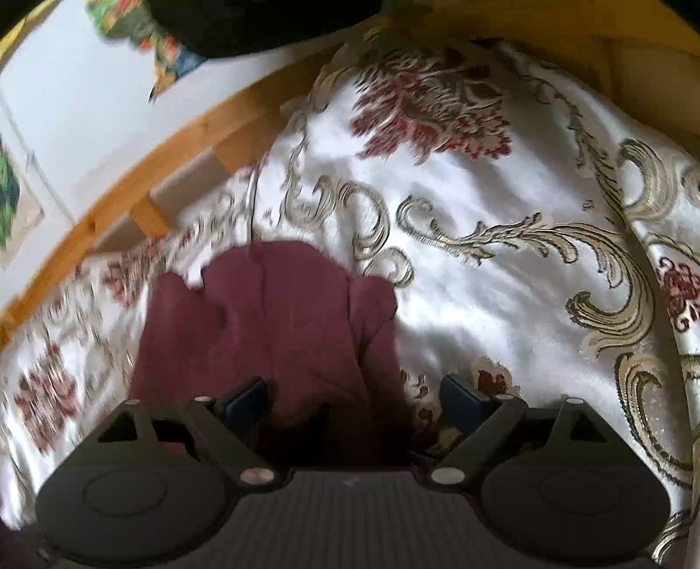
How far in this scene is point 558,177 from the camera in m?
0.18

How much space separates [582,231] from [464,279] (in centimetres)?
8.1

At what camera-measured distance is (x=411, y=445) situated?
152 mm

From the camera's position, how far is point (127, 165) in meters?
0.45

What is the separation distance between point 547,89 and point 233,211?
380 mm

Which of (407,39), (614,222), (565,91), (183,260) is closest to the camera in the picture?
(614,222)

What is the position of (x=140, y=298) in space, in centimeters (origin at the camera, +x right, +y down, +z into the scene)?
(-32.5, -1.1, 42.0)

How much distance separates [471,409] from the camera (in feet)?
0.32

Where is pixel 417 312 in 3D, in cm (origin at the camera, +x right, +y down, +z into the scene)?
(3.6, 0.4, 18.2)

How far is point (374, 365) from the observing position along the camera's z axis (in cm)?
17.1

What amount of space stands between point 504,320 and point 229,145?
46.5cm

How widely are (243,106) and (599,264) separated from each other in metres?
0.48

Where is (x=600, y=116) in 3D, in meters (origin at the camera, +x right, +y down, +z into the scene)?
(0.166, -0.127, 0.144)

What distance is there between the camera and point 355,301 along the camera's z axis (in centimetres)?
18.8

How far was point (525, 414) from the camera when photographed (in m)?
0.08

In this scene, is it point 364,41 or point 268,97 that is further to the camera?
point 268,97

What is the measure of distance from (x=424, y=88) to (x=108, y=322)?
0.56 meters

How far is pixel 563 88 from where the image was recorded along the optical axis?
0.17 metres

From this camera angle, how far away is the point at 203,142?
0.42 metres

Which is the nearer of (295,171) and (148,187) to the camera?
(295,171)

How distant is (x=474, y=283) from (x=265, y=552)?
6.49 inches

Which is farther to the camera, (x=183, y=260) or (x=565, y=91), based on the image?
(x=183, y=260)

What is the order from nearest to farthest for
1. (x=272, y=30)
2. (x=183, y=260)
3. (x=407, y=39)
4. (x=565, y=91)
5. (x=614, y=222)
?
1. (x=614, y=222)
2. (x=565, y=91)
3. (x=272, y=30)
4. (x=407, y=39)
5. (x=183, y=260)
